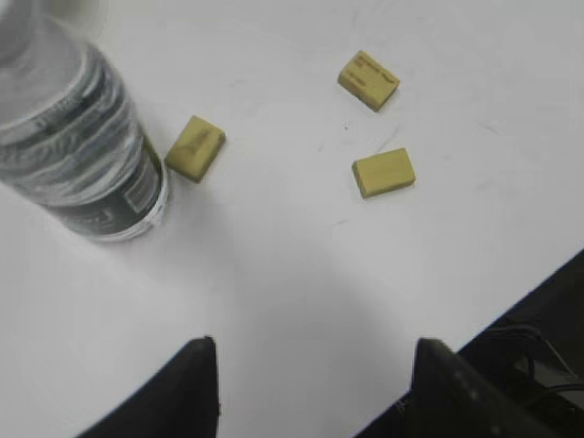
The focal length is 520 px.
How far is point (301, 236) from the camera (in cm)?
29.3
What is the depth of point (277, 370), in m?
0.28
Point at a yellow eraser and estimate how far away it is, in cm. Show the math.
Location: (364, 79)
Edge pixels: (347, 65), (388, 97)
Span in pixels = sqrt((388 - 347)**2 + (97 - 65)**2) = 52 px
Actual span ~ 3.0 cm
Depth = focal length * actual span / span in pixels = 520 * 3.0 / 52 = 30.0 cm
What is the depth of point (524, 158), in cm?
31.6
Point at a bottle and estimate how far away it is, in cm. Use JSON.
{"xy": [51, 124], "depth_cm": 16.4}
